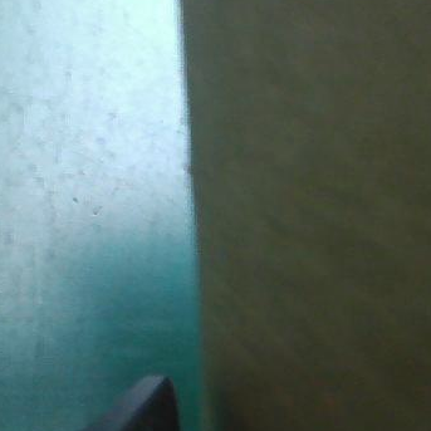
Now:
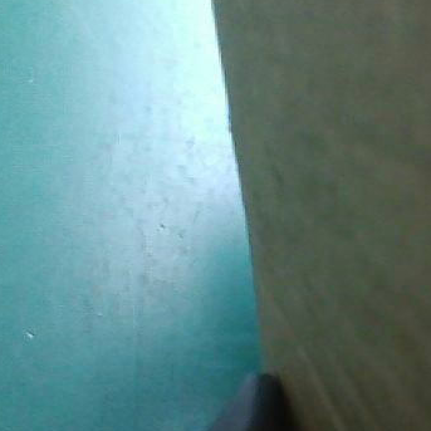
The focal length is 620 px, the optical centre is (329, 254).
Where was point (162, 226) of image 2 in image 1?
[75, 200]
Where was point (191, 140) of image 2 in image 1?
[113, 112]
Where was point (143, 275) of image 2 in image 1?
[50, 251]
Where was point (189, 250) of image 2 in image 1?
[104, 229]
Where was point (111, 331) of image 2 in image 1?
[9, 309]
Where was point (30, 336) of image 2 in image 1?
out of view
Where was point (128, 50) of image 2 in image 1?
[50, 9]
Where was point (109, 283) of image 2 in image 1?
[11, 257]
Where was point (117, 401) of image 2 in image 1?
[11, 387]
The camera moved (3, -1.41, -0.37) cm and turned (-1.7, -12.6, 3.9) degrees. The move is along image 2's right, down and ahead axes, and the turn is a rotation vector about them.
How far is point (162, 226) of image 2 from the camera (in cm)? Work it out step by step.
In image 1: (75, 200)
Lens distortion: small
Corrected for the turn = (75, 200) rotated by (1.7, 12.6, -3.9) degrees = (219, 197)
Shift in x = 219 - 162 = 57 px
Pixels from centre = 219 - 329 = -110 px
Depth = (focal length * move right - pixels from centre * move ahead) / shift = (620 * 3 - (-110) * (-0.37)) / 57 = (1860 - 40.7) / 57 = 1819.3 / 57 = 31.9 cm
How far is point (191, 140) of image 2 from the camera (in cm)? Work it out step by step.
In image 1: (113, 112)
Lens distortion: small
Corrected for the turn = (113, 112) rotated by (1.7, 12.6, -3.9) degrees = (247, 110)
Shift in x = 247 - 191 = 56 px
Pixels from centre = 247 - 329 = -82 px
Depth = (focal length * move right - pixels from centre * move ahead) / shift = (620 * 3 - (-82) * (-0.37)) / 56 = (1860 - 30.34) / 56 = 1829.66 / 56 = 32.7 cm
